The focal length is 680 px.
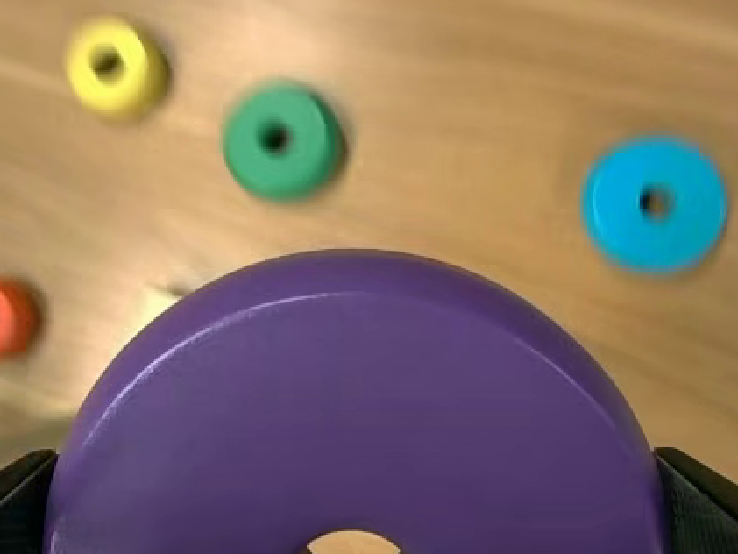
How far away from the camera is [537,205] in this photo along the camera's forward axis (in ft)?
1.08

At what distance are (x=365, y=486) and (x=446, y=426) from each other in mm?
12

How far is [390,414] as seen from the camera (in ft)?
0.27

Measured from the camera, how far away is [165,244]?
35.1cm

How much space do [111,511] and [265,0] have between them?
322 mm

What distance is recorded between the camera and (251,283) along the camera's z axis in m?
0.08

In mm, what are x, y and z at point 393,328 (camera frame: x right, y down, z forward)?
(3, 6, 79)

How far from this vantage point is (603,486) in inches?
3.24

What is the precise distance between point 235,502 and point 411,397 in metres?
0.03

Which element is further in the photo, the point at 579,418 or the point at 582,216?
the point at 582,216

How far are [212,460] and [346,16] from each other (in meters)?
0.31

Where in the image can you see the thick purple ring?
[365, 404]

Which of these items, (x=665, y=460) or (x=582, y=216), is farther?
(x=582, y=216)

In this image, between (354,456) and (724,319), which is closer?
(354,456)

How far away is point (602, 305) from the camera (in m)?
0.33

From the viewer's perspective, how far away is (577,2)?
333 mm

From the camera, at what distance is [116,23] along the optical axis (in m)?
0.34

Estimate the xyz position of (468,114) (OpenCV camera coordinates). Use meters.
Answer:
(0.050, -0.081, 0.337)
